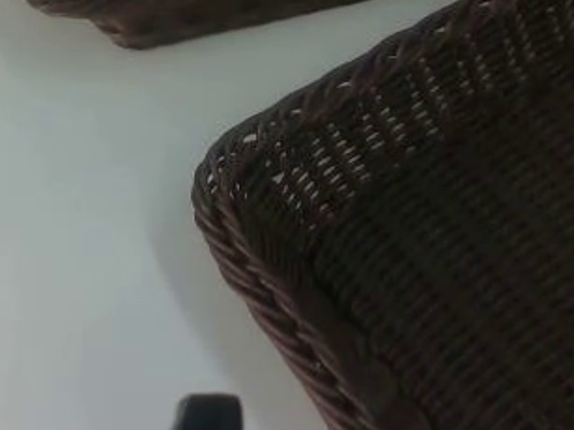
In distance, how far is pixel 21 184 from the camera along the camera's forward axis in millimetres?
522

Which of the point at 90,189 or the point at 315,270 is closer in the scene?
the point at 315,270

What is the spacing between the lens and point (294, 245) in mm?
474

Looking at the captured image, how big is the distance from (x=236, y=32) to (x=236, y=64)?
0.061 ft

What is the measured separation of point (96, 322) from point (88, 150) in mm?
88

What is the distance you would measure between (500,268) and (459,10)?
107mm

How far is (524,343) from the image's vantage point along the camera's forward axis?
1.503ft

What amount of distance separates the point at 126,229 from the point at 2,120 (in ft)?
0.291

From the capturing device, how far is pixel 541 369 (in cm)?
45.3

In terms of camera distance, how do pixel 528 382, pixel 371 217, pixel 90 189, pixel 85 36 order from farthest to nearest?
pixel 85 36, pixel 90 189, pixel 371 217, pixel 528 382

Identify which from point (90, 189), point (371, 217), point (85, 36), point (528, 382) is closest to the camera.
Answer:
point (528, 382)

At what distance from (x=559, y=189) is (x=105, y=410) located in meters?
0.209

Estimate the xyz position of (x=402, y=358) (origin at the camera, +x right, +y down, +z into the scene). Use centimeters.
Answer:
(4.5, 5.6, 45.8)

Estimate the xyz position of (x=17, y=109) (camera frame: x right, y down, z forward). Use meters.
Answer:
(-0.129, -0.051, 0.542)

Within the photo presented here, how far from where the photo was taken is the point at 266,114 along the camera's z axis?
45.7 cm

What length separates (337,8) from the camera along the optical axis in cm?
55.8

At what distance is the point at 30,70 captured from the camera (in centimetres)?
55.3

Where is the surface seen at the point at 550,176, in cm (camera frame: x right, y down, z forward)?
(11.1, -1.6, 49.5)

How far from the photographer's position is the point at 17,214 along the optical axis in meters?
0.514

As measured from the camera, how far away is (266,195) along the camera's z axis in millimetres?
464

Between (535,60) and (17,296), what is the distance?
0.247 meters

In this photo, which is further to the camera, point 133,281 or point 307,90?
point 133,281

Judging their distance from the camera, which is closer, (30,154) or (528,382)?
(528,382)
